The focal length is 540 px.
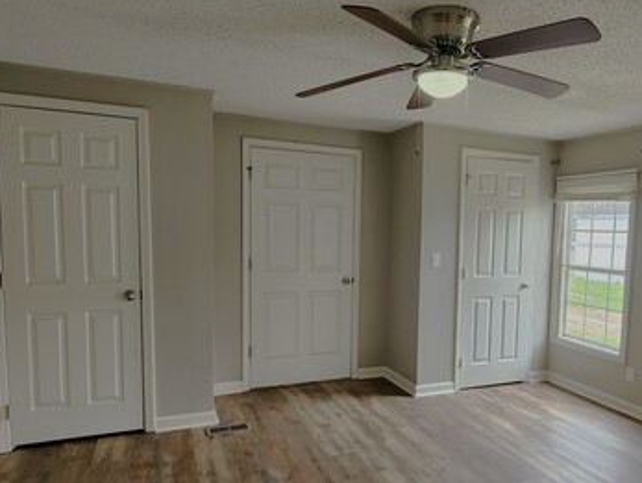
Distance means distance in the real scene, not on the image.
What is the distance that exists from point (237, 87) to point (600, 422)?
3513 millimetres

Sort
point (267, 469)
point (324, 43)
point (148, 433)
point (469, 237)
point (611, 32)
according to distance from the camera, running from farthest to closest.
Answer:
point (469, 237) > point (148, 433) > point (267, 469) > point (324, 43) > point (611, 32)

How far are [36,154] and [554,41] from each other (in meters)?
3.02

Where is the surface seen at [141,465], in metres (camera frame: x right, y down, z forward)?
(-1.03, 1.32, 3.28)

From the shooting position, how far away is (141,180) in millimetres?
3717

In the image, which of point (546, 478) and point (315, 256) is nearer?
point (546, 478)

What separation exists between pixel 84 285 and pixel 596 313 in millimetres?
3955

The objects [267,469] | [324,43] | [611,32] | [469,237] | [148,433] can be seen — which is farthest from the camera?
[469,237]

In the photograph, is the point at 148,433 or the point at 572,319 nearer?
the point at 148,433

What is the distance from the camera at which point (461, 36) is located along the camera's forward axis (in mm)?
2154

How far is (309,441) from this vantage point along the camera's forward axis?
3.59 metres

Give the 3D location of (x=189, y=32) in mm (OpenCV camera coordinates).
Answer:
(-576, -946, 2707)

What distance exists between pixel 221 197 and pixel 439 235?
5.99ft

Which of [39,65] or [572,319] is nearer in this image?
[39,65]

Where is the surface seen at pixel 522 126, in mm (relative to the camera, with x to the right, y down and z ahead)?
(1658, -928, 4315)

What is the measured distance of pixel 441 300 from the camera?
14.8 feet

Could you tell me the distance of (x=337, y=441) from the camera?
3572mm

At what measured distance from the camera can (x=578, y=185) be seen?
4573mm

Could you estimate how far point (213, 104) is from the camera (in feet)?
13.8

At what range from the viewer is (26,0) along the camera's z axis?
2.50 meters

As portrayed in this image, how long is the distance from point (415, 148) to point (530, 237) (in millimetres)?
1353

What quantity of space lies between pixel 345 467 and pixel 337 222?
7.66 feet

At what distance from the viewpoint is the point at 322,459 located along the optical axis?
3288mm
